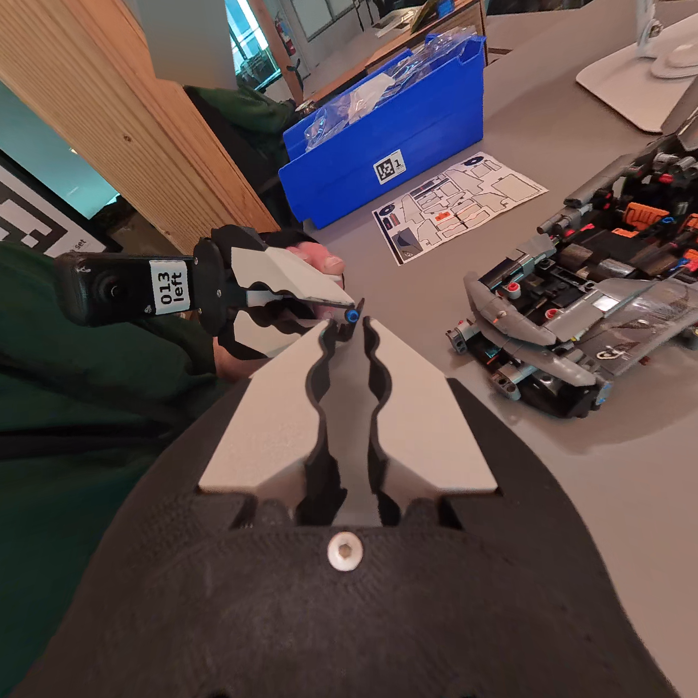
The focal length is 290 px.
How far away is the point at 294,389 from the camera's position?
3.50 inches

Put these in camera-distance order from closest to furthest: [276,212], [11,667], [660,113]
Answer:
[11,667] < [660,113] < [276,212]

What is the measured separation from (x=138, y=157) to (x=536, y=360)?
2.275 ft

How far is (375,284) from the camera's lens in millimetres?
332

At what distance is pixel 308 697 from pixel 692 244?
0.26 metres

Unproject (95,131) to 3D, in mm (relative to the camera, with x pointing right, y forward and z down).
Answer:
(-425, 491, -365)

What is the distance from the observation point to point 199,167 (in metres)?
0.55

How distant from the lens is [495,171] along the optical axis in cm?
35.2

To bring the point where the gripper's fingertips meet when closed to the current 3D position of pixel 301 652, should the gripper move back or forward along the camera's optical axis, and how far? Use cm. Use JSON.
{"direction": "back", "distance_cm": 11.3}

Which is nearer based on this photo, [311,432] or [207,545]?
[207,545]

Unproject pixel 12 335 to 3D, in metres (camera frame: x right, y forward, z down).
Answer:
(-0.265, 0.231, -0.010)

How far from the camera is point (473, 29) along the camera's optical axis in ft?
1.14

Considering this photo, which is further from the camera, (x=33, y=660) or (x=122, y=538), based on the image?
(x=33, y=660)

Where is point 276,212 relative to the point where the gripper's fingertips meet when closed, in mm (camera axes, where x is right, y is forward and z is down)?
(-237, 802, -431)

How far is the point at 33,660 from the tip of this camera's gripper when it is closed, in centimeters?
26.9

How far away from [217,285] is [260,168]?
3.918 ft

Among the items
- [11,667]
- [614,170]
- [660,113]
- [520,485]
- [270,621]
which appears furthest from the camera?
[660,113]

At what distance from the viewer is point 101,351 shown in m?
0.28

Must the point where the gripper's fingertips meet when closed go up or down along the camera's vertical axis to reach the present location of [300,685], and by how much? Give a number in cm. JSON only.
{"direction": "down", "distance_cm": 5.7}

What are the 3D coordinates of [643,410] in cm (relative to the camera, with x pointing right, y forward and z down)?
(16.2, 16.1, 3.4)

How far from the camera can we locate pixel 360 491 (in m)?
0.20

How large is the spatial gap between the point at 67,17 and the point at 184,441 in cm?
67.1

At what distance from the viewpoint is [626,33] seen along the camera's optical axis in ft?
1.31

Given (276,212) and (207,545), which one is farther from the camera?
(276,212)

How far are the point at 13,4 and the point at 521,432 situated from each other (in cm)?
77.6

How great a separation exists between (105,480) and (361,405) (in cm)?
20.6

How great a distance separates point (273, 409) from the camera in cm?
8.2
